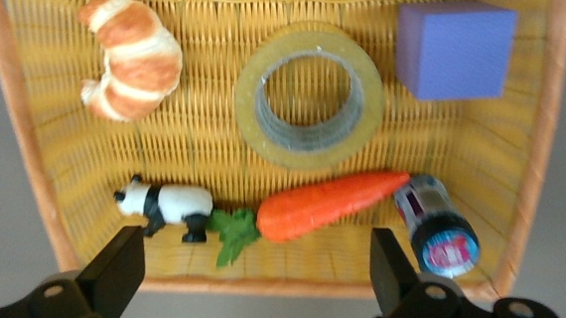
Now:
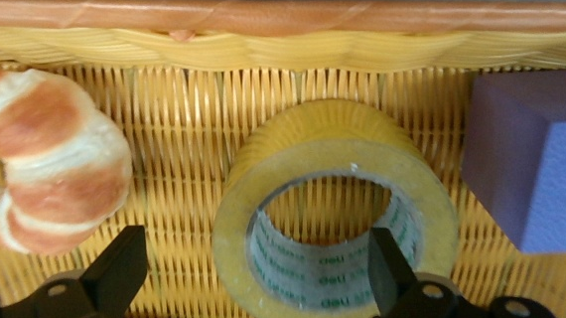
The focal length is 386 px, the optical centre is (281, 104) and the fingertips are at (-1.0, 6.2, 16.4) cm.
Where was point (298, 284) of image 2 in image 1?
[288, 140]
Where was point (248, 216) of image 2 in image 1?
[256, 83]
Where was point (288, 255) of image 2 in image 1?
[282, 128]
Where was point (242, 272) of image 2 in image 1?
[253, 122]
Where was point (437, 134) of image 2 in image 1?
[378, 46]
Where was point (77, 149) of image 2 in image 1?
[154, 44]
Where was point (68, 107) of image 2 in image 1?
[148, 18]
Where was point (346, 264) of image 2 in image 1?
[320, 132]
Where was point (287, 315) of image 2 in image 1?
[280, 154]
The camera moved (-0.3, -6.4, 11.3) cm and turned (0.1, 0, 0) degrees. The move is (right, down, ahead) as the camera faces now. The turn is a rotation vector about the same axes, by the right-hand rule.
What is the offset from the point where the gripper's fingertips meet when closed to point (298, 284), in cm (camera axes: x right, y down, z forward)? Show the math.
Match in image 1: (288, 140)
Lens distortion: small
Without the rotation = (288, 140) rotated by (-0.1, 0, 0) degrees = (288, 141)
Disparity in y = 141 - 284 = -143 px
Pixels from centre = 141 - 104 = 37 px
Depth = (focal length · move down - pixels from centre · move ahead) / disparity = (386 · (-6.4) - 37 · 11.3) / (-143) = (-2470.4 - 418.1) / (-143) = -2888.5 / (-143) = 20.2 cm
Right of the camera = (x - centre x) · depth / focal length = (298 - 281) · 20.2 / 386 = 0.9 cm
Down from the camera = (y - centre y) · depth / focal length = (284 - 104) · 20.2 / 386 = 9.4 cm
From the fingertips = (right, down, depth) - fingertips = (0.9, 9.4, 20.2) - (-1.0, 6.2, 16.4) = (1.9, 3.2, 3.8) cm
Between the fingers? no
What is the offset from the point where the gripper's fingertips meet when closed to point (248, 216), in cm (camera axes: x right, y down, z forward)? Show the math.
Match in image 1: (256, 83)
Lens distortion: small
Without the rotation = (256, 83) rotated by (-0.1, 0, 0) degrees = (256, 84)
Disparity in y = 84 - 216 = -132 px
Pixels from centre = 84 - 104 = -20 px
Depth = (focal length · move down - pixels from centre · move ahead) / disparity = (386 · (-6.4) - (-20) · 11.3) / (-132) = (-2470.4 - (-226)) / (-132) = -2244.4 / (-132) = 17.0 cm
Right of the camera = (x - centre x) · depth / focal length = (248 - 281) · 17.0 / 386 = -1.5 cm
Down from the camera = (y - centre y) · depth / focal length = (216 - 104) · 17.0 / 386 = 4.9 cm
From the fingertips = (right, down, depth) - fingertips = (-1.5, 4.9, 17.0) - (-1.0, 6.2, 16.4) = (-0.5, -1.3, 0.6) cm
Between the fingers? maybe
